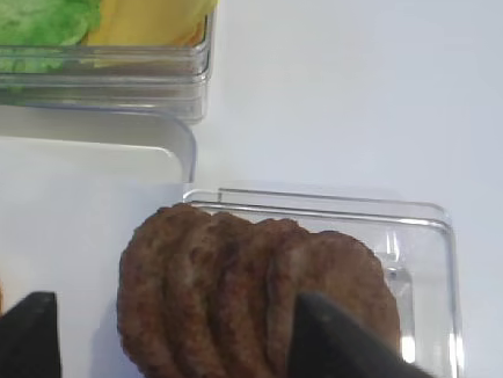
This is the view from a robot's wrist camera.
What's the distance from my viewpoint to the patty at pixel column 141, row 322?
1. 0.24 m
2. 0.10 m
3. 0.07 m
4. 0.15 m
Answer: 1
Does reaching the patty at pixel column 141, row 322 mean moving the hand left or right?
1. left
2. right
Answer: 1
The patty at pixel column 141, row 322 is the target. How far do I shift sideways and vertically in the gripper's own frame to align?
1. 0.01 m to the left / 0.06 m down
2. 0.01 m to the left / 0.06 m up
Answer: 1
